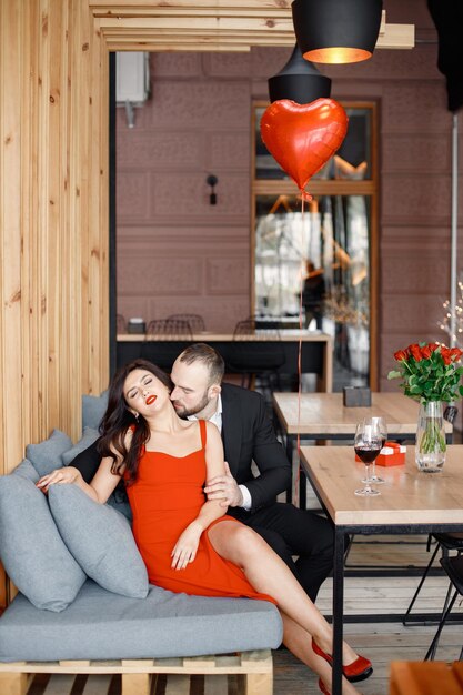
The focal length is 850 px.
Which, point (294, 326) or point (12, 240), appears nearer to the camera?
point (12, 240)

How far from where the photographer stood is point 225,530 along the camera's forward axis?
2756 mm

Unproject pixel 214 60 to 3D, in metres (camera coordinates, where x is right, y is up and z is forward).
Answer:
(-0.18, 3.09, 9.12)

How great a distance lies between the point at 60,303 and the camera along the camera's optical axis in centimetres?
383

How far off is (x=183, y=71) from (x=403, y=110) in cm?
243

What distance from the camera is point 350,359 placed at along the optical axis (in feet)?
32.2

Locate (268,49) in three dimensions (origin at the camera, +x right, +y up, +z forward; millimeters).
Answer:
(396, 3219, 9148)

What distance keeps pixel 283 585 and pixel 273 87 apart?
9.74 feet

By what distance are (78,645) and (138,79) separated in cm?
720

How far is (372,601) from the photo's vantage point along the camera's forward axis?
3.78m

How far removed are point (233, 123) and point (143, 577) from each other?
7.26m

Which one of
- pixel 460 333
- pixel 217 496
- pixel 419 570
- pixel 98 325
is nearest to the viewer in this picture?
pixel 217 496

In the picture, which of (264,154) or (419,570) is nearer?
(419,570)

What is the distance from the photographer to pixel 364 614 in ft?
11.6

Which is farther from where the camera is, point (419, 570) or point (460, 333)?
point (460, 333)

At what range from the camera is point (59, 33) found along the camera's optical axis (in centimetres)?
384

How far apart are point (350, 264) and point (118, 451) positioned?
7.15 metres

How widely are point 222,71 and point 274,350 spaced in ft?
10.7

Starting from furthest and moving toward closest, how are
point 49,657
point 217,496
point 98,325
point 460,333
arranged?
point 460,333 → point 98,325 → point 217,496 → point 49,657

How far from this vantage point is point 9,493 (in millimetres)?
2521

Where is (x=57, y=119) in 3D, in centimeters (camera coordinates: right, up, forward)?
(-77, 101, 375)

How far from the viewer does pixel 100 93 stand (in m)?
5.00

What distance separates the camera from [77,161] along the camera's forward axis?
166 inches
